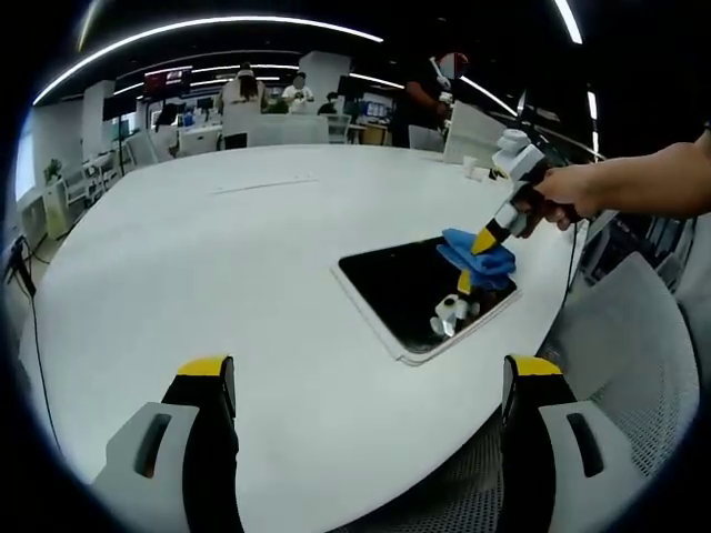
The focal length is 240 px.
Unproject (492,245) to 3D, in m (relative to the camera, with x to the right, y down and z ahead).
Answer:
(0.185, -0.023, 0.306)

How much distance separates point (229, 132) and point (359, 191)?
6.589ft

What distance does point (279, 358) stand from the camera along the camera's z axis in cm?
18.4

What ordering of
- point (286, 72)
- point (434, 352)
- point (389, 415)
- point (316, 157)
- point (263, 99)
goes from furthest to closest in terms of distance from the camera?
point (286, 72) → point (263, 99) → point (316, 157) → point (434, 352) → point (389, 415)

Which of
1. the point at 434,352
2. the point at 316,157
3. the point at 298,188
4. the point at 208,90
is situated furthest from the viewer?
the point at 208,90

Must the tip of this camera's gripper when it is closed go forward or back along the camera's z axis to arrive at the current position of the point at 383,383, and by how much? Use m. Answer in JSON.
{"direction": "forward", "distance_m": 0.056}

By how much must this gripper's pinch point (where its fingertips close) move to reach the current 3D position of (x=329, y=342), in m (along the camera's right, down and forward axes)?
(-0.031, 0.025, 0.084)

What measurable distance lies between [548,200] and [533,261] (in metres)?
0.231

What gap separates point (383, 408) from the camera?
0.161m

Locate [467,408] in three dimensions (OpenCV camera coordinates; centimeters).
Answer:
(8.9, 12.8, 16.3)

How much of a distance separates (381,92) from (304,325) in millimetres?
5187

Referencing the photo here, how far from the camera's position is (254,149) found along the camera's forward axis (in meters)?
0.965

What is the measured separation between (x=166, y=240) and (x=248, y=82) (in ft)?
7.391

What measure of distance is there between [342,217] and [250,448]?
38.8 centimetres

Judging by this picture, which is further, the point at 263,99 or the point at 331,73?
the point at 331,73

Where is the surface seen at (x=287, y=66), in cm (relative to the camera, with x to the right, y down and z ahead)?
(-159.0, -397.4, 334.1)

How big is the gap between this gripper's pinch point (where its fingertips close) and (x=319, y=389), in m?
0.076

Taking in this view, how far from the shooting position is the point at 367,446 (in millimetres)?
132

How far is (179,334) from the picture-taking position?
17.1 centimetres

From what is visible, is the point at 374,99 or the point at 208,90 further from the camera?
the point at 374,99

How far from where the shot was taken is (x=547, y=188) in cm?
22.8

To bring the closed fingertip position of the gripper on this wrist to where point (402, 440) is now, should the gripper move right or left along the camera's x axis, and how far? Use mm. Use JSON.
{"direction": "right", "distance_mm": 31}

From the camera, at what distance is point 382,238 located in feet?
1.261

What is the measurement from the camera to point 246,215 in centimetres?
38.7

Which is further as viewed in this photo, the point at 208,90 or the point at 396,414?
the point at 208,90

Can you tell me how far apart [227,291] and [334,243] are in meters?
0.172

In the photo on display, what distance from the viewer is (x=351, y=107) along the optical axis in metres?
3.469
